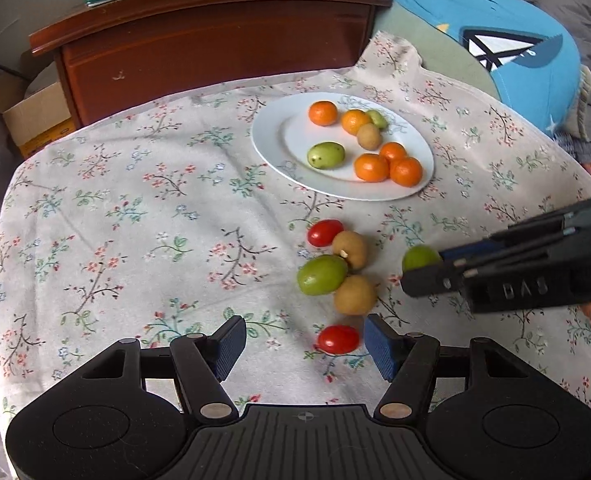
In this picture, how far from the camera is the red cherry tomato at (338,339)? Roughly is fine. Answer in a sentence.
Along the camera's viewing axis, the red cherry tomato at (338,339) is 182 millimetres out.
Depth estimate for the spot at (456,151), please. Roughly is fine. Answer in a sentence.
Measured from the camera, the spot at (456,151) is 360 millimetres away.
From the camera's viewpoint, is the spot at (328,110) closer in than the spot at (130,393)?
no
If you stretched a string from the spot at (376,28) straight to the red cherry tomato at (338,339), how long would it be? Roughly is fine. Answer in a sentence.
The segment joining the spot at (376,28) and the red cherry tomato at (338,339) has a length of 484 millimetres.
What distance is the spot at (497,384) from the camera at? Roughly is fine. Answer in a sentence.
From the viewpoint of this photo, the spot at (497,384) is 60 millimetres away.
